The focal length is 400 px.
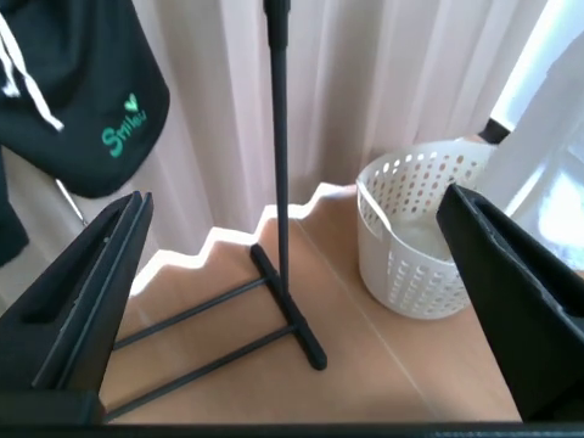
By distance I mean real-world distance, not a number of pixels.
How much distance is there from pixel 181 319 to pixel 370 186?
0.622m

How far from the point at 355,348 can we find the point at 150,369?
533mm

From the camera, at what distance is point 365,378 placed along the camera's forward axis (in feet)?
3.292

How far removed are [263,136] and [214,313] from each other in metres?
0.501

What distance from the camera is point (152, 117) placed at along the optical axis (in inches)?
25.03

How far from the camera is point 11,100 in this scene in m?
0.402

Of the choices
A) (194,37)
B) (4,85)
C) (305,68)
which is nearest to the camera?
(4,85)

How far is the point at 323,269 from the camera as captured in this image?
3.939 ft

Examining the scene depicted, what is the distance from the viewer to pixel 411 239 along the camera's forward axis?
1234mm

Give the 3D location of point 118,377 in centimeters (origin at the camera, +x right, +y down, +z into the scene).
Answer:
(-44.0, 40.4, 98.4)

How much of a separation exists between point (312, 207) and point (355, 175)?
0.178m

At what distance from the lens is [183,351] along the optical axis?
40.62 inches

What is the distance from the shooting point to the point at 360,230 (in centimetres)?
99.8

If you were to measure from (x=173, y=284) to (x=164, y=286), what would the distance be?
25mm

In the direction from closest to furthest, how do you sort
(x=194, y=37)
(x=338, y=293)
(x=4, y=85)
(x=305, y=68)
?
(x=4, y=85), (x=194, y=37), (x=305, y=68), (x=338, y=293)

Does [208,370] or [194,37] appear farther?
[208,370]

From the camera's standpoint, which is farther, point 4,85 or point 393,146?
point 393,146

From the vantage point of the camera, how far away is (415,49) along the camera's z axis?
1.059m

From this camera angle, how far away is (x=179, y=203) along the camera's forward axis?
1003mm

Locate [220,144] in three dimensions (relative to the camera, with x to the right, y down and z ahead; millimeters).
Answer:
(-173, -181, 958)

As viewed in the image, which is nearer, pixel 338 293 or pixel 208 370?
pixel 208 370

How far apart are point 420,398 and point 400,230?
1.563 feet

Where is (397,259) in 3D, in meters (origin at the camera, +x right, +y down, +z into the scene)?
(0.230, 0.089, 0.896)
